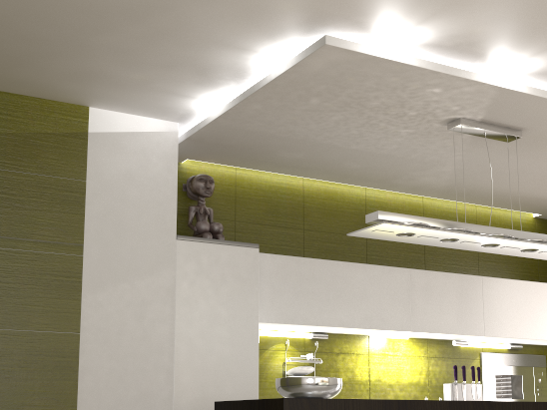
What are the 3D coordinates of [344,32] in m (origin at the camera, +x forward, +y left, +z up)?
(4.02, -0.32, 0.77)

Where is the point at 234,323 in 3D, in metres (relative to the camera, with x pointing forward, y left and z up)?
(5.09, 0.23, -0.69)

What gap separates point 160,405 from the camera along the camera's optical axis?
476 cm

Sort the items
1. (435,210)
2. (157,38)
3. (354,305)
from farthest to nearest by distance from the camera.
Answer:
(435,210), (354,305), (157,38)

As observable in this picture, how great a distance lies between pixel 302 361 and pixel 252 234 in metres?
0.89

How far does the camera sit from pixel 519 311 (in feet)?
21.0

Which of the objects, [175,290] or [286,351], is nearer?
[175,290]

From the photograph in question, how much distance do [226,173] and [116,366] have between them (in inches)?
64.7

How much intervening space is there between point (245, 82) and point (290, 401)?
5.73 ft

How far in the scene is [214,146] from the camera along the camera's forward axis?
5.34 meters

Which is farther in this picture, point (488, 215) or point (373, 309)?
point (488, 215)

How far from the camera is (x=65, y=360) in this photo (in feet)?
15.0

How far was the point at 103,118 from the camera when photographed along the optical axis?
16.3ft

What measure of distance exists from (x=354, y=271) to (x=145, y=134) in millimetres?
1660

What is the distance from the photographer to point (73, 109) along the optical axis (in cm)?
489

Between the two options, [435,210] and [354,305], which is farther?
[435,210]

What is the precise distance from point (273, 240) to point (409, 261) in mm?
1134

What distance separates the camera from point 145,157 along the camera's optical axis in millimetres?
5039

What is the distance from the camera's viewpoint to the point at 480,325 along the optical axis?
6.18 m

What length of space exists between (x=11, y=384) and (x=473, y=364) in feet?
11.5

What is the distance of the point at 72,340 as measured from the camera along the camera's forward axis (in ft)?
15.1

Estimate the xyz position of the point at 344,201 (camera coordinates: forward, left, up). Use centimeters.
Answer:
(625, -50, 3)

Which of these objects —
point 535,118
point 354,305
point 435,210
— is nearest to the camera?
point 535,118
